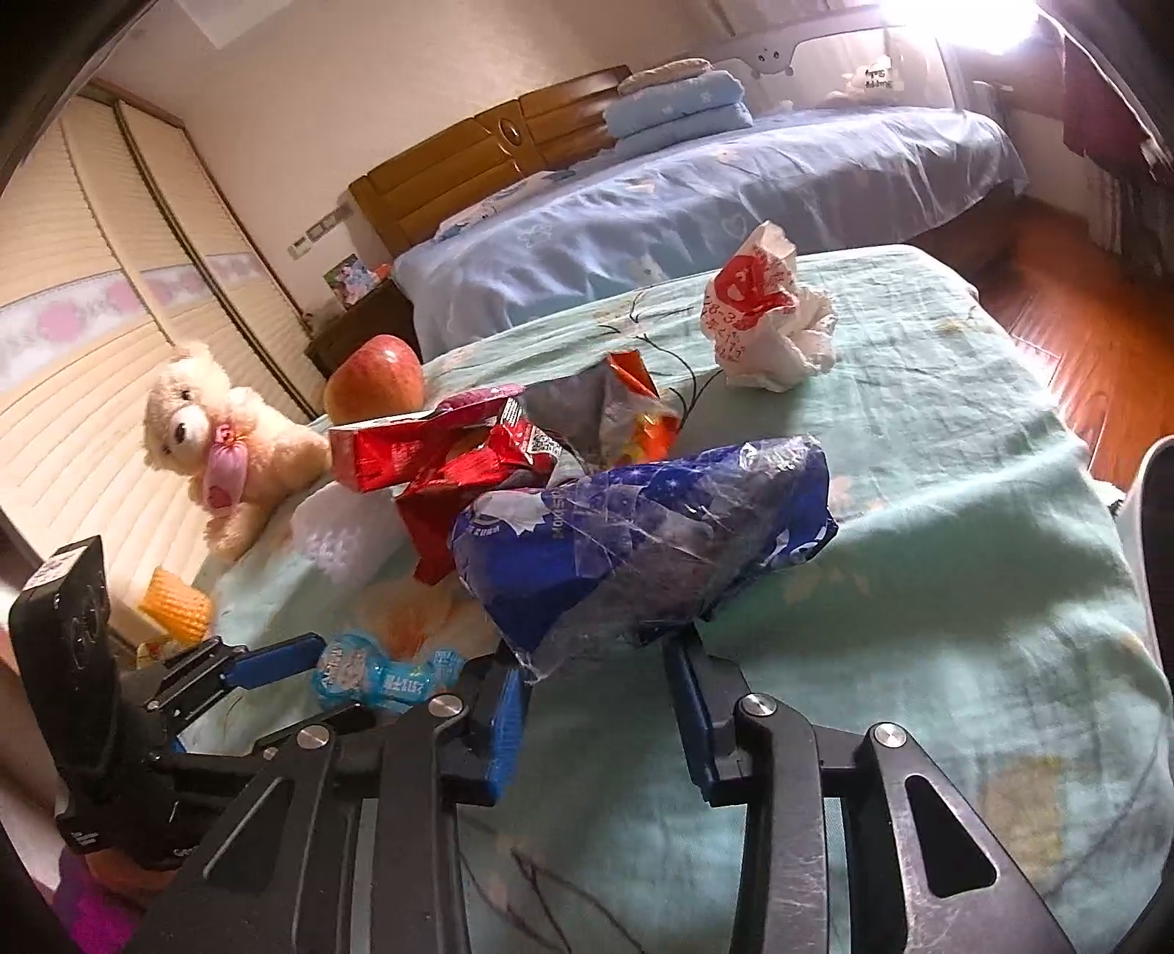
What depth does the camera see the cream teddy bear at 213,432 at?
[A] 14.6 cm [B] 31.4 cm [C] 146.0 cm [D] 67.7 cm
[B] 31.4 cm
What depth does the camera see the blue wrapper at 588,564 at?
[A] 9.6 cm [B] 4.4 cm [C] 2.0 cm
[A] 9.6 cm
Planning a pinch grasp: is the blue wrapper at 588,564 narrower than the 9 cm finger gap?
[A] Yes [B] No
[A] Yes
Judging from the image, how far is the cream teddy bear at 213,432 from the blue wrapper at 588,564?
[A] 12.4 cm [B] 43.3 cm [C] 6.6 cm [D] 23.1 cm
[B] 43.3 cm
